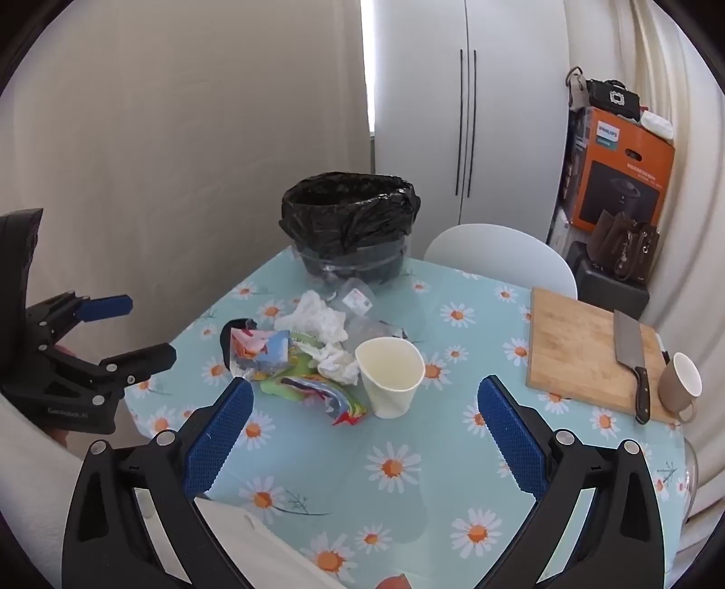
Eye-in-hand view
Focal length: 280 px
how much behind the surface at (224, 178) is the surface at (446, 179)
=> Roughly 64.1 cm.
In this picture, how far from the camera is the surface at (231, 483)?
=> 25.9 cm from the camera.
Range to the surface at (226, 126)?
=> I'd estimate 58.7 cm.
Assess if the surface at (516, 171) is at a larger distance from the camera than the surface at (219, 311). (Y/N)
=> Y
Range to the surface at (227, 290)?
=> Somewhere near 79.6 cm.
